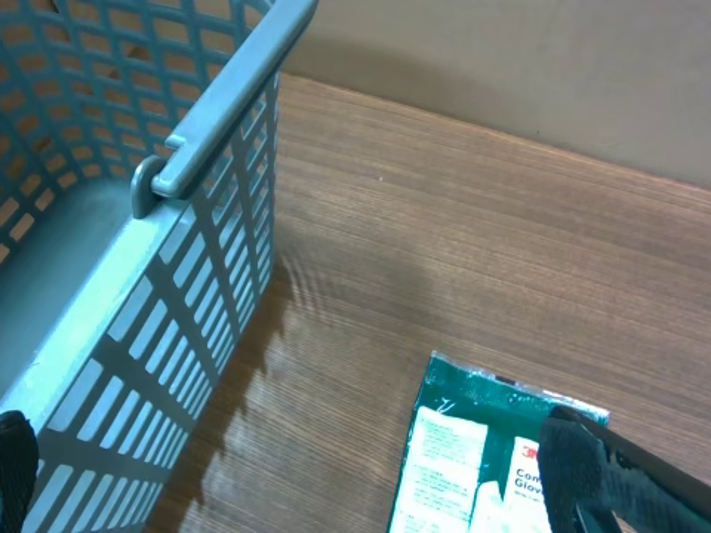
Would the green packet near 470,480 mostly fit inside a crop of the image's right half?
Answer: yes
Suppose the green packet near 470,480 moved straight down the image without any sideways drift. Would it end up in the right half of the frame?
Answer: yes
